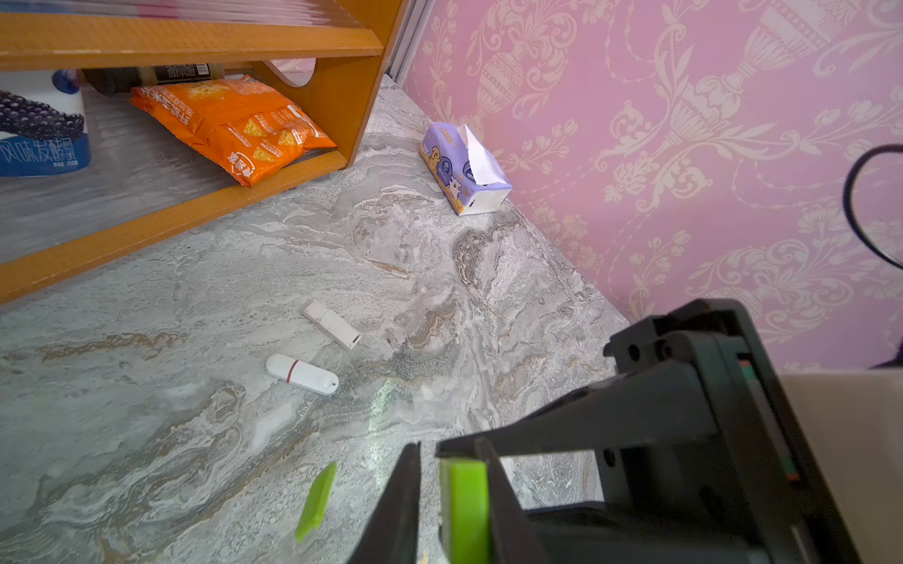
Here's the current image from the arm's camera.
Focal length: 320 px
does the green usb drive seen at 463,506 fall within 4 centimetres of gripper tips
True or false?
True.
